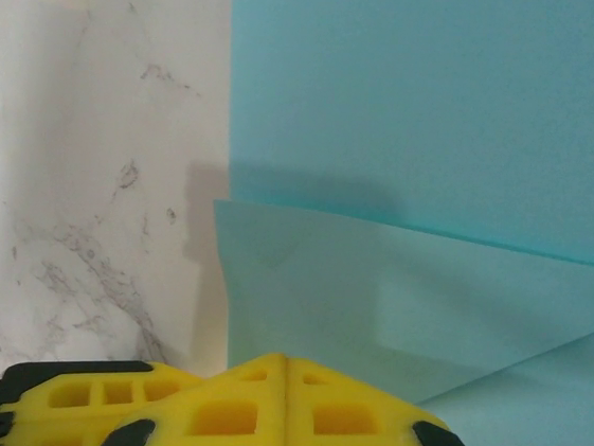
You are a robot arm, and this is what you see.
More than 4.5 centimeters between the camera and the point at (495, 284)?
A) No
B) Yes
B
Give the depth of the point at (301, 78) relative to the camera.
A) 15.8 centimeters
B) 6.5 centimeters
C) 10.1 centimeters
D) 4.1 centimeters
C
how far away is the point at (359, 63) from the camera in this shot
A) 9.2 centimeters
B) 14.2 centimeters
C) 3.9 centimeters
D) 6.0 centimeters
A
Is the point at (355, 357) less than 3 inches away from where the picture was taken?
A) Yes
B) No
B
